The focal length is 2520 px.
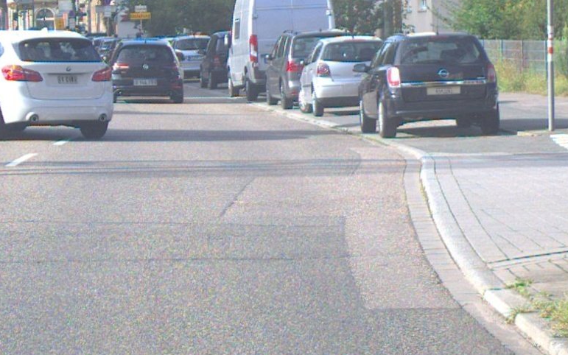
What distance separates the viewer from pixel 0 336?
1277 centimetres

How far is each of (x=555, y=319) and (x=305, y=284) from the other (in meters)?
2.37

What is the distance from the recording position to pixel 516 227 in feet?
59.5

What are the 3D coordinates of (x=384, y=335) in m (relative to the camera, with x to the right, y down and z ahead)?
(0.51, 0.79, 12.84)

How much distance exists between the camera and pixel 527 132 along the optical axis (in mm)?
36232

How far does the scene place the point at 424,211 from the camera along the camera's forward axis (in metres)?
20.1

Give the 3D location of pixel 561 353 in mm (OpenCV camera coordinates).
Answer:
(1329, 840, 12226)

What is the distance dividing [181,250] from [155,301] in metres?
2.82

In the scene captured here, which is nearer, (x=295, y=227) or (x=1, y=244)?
(x=1, y=244)

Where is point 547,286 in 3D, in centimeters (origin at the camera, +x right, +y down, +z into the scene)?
(148, 61, 1432)

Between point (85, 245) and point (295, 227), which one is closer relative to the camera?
point (85, 245)

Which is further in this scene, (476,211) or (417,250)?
(476,211)

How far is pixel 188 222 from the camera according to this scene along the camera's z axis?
1958 cm

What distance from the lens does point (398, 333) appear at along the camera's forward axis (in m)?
13.0

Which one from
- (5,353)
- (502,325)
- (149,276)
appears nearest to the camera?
(5,353)

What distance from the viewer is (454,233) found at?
718 inches

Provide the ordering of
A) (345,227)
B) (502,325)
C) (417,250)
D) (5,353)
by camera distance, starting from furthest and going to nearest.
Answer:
(345,227)
(417,250)
(502,325)
(5,353)

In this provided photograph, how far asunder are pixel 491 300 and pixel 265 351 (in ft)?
7.93

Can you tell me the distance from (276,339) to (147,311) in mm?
1186

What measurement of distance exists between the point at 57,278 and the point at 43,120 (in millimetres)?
19475

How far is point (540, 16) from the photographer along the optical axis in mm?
66006

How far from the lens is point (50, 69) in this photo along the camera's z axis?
34979 mm

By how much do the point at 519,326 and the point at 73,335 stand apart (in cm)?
230
